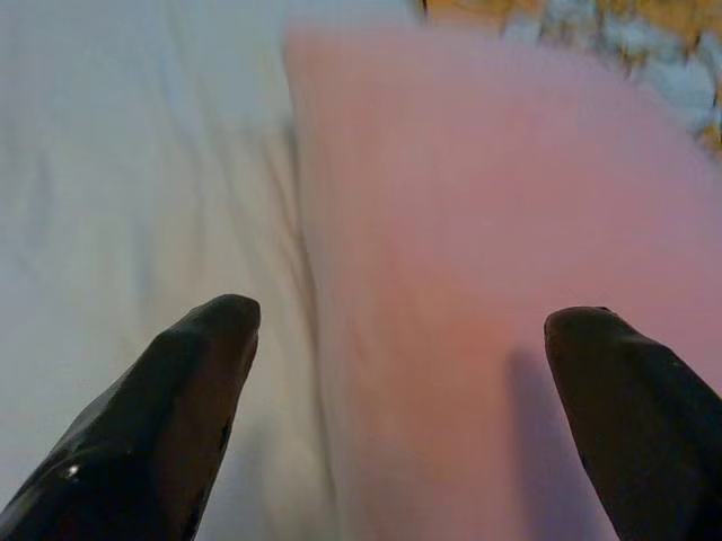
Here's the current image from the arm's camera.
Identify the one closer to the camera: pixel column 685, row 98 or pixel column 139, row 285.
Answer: pixel column 139, row 285
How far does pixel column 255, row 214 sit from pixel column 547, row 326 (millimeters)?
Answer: 248
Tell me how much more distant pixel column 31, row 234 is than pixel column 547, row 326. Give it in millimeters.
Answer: 172
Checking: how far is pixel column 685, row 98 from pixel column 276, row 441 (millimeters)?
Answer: 551
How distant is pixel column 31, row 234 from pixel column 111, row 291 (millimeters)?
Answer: 65
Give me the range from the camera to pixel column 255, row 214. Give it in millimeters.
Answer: 318
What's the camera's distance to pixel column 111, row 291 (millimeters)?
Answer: 268
